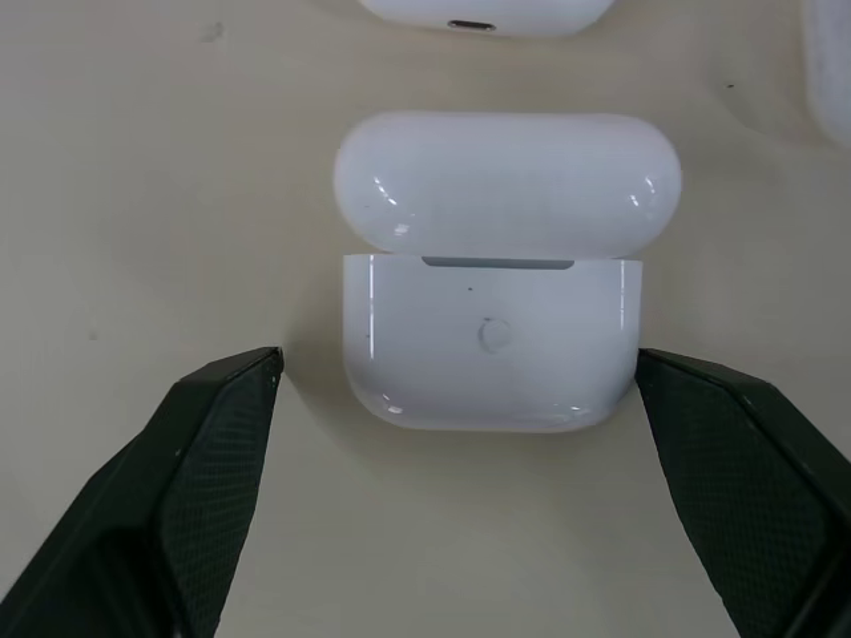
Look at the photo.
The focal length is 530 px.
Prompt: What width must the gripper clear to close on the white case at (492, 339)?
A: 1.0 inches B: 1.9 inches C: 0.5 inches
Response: B: 1.9 inches

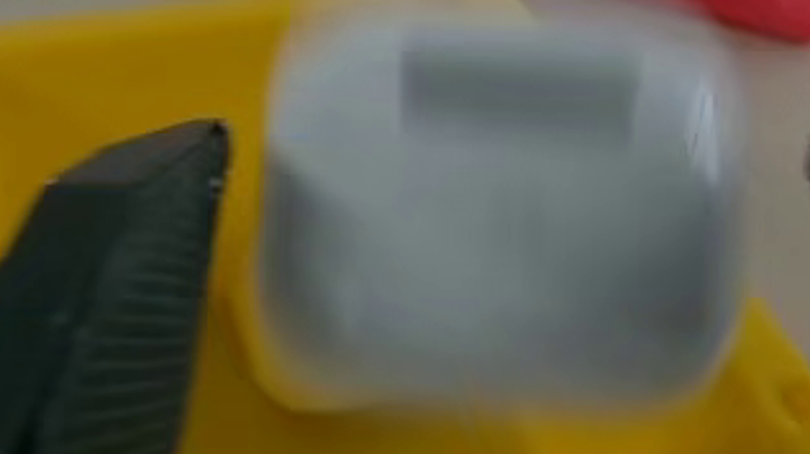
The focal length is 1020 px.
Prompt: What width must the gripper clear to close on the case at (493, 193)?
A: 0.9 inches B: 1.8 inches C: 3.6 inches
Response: B: 1.8 inches

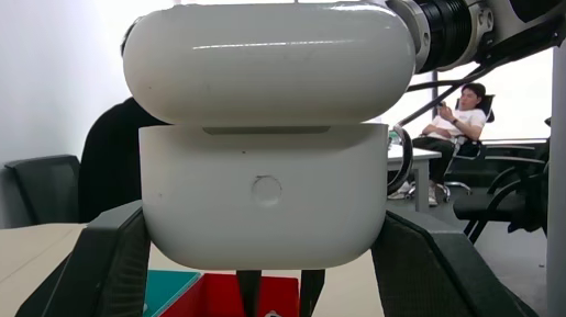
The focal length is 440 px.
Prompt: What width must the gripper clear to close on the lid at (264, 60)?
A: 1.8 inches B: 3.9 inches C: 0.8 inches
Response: C: 0.8 inches

